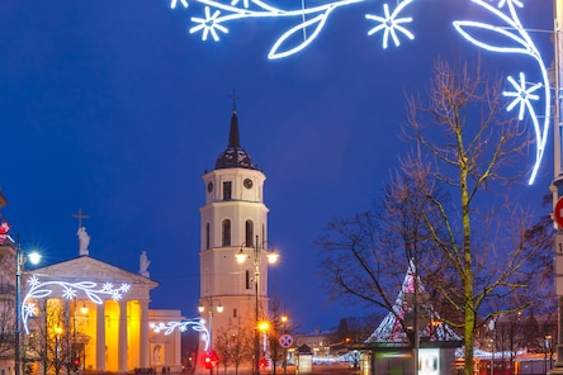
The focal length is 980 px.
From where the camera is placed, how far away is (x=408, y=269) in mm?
41910

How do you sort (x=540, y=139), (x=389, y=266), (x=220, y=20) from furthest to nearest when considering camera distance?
(x=389, y=266)
(x=540, y=139)
(x=220, y=20)

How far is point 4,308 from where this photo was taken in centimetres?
7087

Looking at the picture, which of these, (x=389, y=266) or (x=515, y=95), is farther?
(x=389, y=266)

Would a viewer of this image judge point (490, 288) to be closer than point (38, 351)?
Yes

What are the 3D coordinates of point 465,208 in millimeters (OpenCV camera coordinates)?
(3839, 439, 20634)

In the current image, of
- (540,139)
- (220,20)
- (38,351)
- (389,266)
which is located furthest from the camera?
(38,351)

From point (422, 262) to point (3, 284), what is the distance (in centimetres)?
3440

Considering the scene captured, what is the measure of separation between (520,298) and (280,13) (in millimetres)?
26442

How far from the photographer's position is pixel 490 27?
16866mm

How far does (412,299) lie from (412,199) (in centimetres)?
1175

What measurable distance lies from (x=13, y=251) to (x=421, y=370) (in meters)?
38.1

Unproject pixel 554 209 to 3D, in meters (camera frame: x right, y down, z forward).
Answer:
(4.46, 0.37, 16.27)

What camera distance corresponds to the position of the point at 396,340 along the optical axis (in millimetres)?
49864

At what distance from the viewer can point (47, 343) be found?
66.5 metres

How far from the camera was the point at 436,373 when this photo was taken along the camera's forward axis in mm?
43643

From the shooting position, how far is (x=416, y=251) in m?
42.6

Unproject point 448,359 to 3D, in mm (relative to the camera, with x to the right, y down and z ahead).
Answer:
(7495, 7733, 44341)

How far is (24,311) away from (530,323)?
38.0 m

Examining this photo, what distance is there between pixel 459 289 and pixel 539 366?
41.6 meters

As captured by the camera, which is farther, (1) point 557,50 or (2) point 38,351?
(2) point 38,351

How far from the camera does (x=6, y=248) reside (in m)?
68.3

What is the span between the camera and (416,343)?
22726 millimetres
